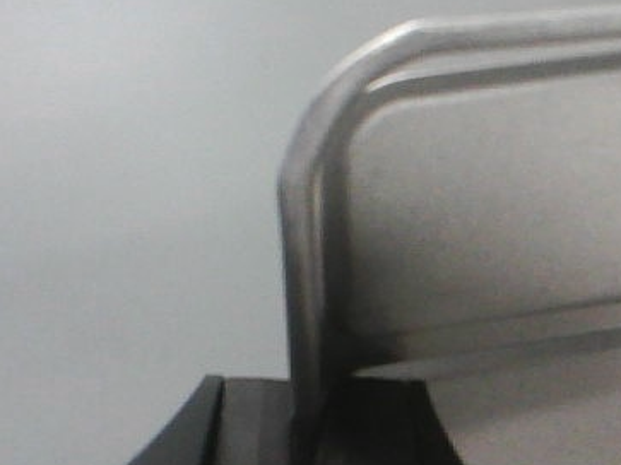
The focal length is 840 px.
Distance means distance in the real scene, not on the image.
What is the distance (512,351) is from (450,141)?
39 mm

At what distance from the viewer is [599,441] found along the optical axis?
15.0cm

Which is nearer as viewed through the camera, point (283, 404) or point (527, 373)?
point (283, 404)

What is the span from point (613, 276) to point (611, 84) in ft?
0.098

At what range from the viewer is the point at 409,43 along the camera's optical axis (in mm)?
115

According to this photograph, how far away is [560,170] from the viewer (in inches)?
4.92

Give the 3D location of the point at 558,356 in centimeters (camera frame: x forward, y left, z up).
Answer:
(13.8, -4.1, -2.0)

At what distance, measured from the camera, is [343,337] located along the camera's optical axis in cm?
11.9

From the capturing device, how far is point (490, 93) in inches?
4.64

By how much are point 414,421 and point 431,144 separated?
0.039 meters

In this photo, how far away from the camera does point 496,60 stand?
0.382 ft

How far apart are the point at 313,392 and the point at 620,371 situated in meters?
0.063

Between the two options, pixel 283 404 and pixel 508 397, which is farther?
pixel 508 397

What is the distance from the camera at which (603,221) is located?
0.422 feet

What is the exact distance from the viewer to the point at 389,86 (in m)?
0.115

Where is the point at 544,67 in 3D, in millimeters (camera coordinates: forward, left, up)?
(119, -33, 23)

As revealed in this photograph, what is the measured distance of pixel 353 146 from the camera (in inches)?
4.55

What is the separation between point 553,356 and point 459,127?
0.146 ft

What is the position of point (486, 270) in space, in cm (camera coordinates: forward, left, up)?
(12.7, -2.7, -0.6)

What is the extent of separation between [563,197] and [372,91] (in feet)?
0.114
